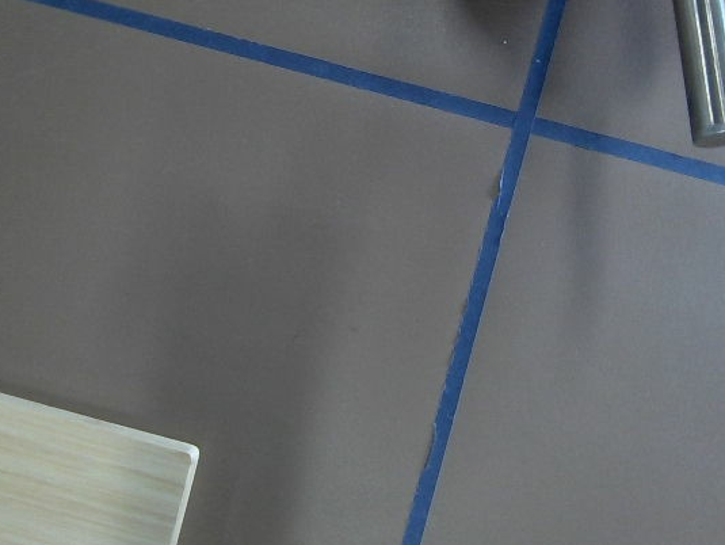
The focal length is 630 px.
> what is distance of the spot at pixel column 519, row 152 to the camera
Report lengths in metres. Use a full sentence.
The camera is separated from the spot at pixel column 519, row 152 by 0.359 m.
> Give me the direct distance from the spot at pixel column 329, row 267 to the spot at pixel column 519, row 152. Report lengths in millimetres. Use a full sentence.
The 3D distance between the spot at pixel column 329, row 267 and the spot at pixel column 519, row 152 comes to 127 mm.
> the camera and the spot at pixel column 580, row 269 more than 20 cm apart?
yes
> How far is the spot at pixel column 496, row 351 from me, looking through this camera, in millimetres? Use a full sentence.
The z-distance from the camera to the spot at pixel column 496, row 351 is 359 mm.
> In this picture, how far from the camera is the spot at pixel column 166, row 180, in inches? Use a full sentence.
In camera coordinates, the spot at pixel column 166, row 180 has a depth of 14.1 in.
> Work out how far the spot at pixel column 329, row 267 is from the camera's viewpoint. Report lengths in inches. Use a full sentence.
Relative to the camera, the spot at pixel column 329, row 267 sits at a depth of 14.1 in.
